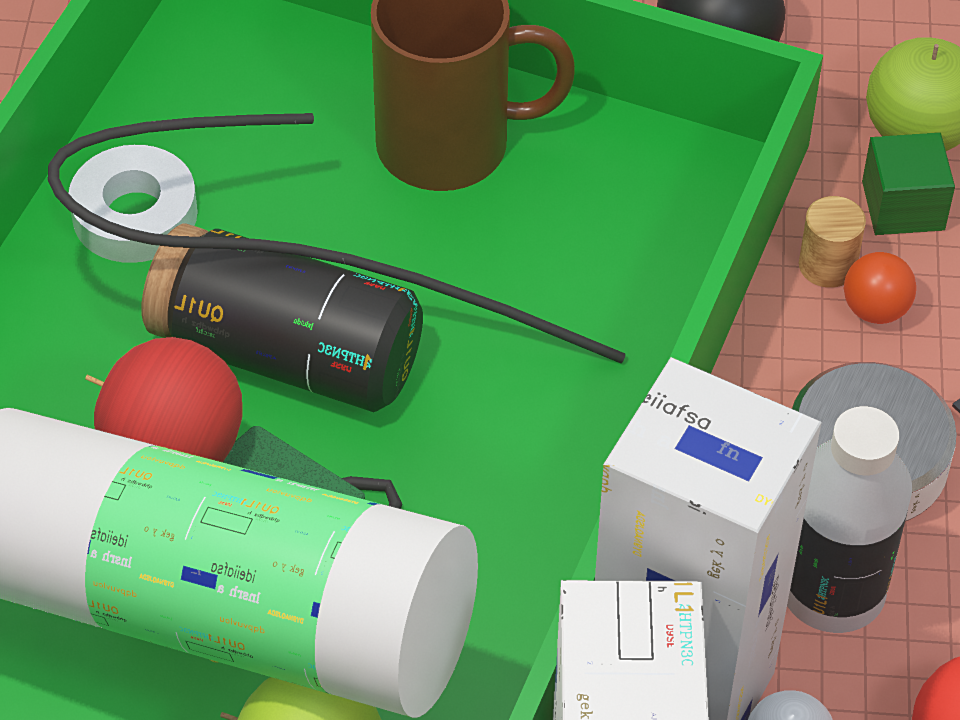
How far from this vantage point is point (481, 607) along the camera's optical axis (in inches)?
51.90

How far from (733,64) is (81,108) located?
37.0 centimetres

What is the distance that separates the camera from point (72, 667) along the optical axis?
4.253 ft

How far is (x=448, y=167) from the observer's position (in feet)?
4.808

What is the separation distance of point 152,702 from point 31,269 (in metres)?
0.283

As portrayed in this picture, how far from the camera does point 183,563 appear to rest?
1.171 metres

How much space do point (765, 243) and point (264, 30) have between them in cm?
32.7

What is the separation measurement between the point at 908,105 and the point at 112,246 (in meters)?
0.444

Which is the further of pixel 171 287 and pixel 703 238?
pixel 703 238

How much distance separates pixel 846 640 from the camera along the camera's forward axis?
1.311 metres

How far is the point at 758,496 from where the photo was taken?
110.5 centimetres

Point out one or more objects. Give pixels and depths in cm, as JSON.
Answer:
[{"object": "cylinder", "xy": [831, 240], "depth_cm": 141.2}, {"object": "cube", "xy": [908, 183], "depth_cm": 143.8}]

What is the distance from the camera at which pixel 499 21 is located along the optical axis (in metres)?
1.442

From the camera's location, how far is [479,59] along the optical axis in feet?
4.610

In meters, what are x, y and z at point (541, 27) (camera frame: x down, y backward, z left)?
(-0.180, -1.433, -0.033)

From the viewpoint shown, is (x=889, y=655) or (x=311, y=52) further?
(x=311, y=52)

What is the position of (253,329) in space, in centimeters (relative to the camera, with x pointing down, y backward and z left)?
(-1.6, -135.6, 11.6)

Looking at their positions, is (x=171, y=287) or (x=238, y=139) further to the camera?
(x=238, y=139)
